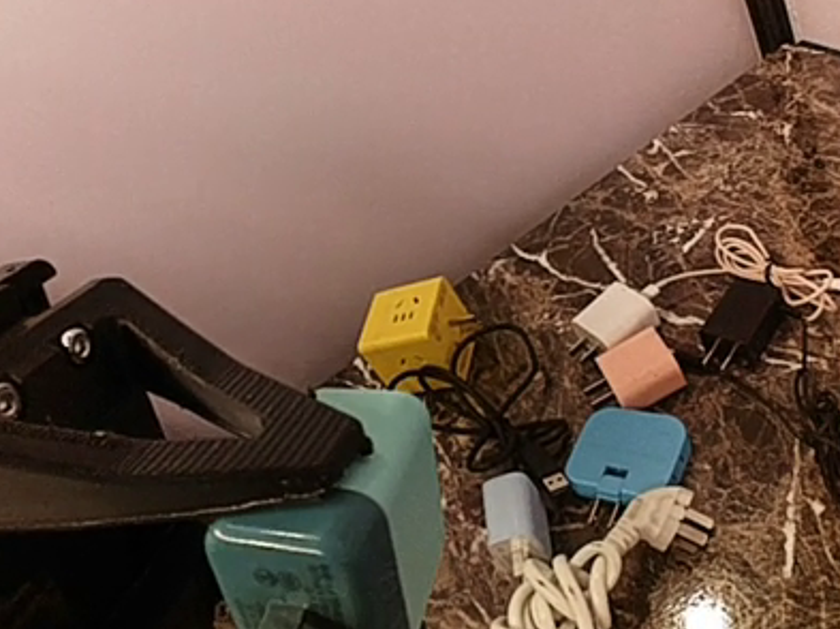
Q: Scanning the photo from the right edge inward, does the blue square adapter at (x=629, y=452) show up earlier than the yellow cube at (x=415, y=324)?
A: yes
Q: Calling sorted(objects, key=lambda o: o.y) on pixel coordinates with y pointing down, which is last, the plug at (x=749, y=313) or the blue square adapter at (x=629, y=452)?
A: the blue square adapter
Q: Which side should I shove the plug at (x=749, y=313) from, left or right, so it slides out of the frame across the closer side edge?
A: left
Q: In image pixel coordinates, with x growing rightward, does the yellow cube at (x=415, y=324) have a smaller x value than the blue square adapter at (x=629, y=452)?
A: yes
